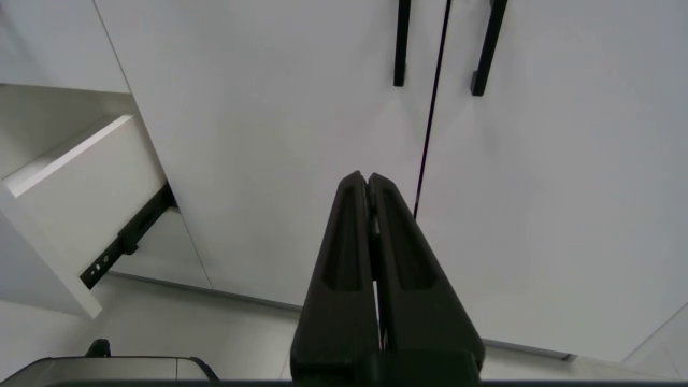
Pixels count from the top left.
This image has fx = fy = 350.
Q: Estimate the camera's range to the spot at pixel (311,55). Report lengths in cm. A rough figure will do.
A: Roughly 39 cm from the viewpoint.
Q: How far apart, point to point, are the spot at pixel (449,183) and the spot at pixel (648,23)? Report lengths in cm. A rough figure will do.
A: Somewhere around 25 cm.
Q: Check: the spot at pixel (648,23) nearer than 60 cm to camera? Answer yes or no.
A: Yes
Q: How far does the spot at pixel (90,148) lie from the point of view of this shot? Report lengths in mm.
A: Depth: 448 mm.
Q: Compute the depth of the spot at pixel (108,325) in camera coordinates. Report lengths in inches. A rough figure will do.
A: The spot at pixel (108,325) sits about 31 in away.
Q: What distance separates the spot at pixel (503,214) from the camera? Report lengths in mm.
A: Its depth is about 488 mm.
